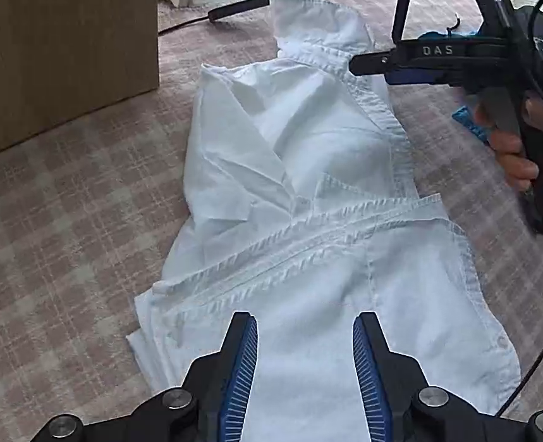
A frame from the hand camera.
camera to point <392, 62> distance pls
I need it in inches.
Roughly 10.5 in.

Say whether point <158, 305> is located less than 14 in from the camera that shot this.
Yes.

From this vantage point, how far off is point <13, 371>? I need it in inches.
Roughly 7.7 in.

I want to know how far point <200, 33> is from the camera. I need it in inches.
Roughly 13.9 in.

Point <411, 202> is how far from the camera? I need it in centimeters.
Roughly 30.3 cm.

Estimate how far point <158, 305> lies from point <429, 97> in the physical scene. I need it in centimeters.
Roughly 35.7 cm.

